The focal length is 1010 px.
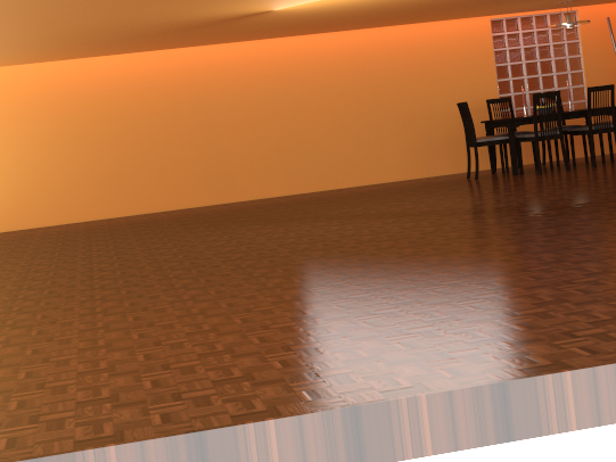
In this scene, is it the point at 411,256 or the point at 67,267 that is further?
the point at 67,267

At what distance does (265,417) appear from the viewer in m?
2.74

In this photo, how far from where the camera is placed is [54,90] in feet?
34.8

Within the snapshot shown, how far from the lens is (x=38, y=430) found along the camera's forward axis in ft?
9.30

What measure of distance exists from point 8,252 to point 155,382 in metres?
5.43

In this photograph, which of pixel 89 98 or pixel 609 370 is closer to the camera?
pixel 609 370

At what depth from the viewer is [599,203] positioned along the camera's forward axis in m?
6.98

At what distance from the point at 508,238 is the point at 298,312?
194cm

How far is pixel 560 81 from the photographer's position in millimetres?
11854

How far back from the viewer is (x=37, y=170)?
34.9ft

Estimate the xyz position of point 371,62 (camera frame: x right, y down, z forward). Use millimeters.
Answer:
(717, -1904, 11327)

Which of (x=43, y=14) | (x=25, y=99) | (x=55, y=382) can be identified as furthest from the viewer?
(x=25, y=99)

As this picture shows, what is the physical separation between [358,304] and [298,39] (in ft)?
24.0

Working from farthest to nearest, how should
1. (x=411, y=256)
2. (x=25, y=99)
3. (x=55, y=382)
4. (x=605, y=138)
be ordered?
(x=605, y=138) → (x=25, y=99) → (x=411, y=256) → (x=55, y=382)

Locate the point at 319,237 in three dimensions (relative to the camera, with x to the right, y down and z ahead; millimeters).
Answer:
(74, 40, 6815)

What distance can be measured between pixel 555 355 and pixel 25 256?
552 centimetres

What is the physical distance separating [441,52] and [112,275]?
653cm

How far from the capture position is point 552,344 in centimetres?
320

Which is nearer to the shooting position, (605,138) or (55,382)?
(55,382)

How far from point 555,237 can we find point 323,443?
3147 millimetres

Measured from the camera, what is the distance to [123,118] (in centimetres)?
1078

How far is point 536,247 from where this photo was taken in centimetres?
526

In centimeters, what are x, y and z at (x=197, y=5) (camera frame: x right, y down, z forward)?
(-80, -163, 718)
